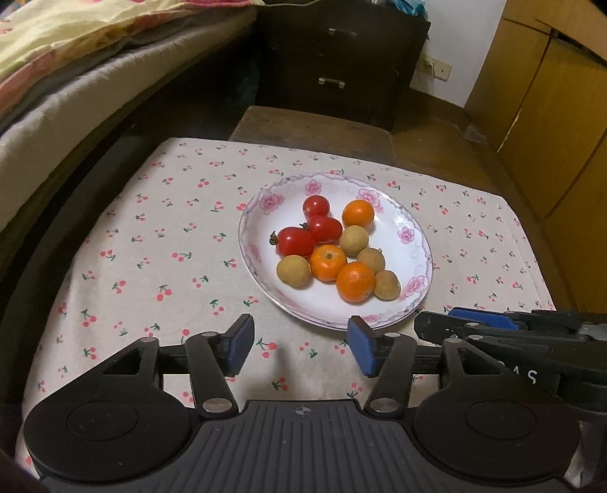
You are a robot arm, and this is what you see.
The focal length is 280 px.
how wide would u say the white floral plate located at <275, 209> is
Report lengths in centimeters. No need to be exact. 18 cm
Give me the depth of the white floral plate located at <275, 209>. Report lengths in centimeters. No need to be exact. 29 cm
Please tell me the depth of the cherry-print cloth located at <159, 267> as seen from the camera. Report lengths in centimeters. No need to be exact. 24 cm
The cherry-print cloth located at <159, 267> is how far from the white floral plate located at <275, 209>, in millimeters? 129 mm
